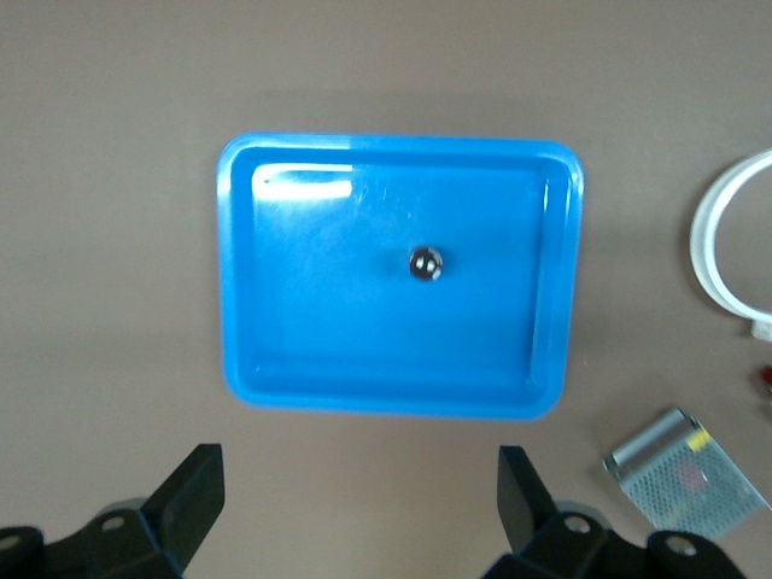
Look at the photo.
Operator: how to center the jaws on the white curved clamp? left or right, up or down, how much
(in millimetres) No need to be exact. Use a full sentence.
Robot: In the plane perpendicular to the gripper's axis, the tool must move to align with the white curved clamp by 306 mm right and 118 mm up.
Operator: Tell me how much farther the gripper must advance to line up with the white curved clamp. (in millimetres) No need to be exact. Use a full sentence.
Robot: The remaining forward travel before the fingers are even with the white curved clamp is 273 mm.
